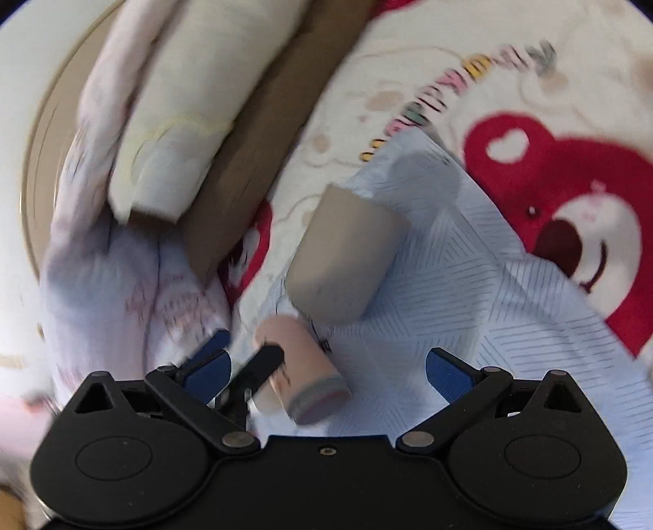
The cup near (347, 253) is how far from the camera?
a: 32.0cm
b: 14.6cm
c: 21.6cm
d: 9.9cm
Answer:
c
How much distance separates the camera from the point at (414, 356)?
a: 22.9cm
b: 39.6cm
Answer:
a
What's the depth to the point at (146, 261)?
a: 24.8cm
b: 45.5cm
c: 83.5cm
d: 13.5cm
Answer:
b
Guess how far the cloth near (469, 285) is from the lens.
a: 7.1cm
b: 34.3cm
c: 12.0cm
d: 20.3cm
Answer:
d
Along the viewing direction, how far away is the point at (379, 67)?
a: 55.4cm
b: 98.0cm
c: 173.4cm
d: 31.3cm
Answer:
d
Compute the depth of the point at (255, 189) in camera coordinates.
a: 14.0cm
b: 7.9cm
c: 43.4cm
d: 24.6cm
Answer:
c
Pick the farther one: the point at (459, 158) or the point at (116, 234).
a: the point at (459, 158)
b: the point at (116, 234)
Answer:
b
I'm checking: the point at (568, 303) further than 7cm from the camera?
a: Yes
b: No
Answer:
a
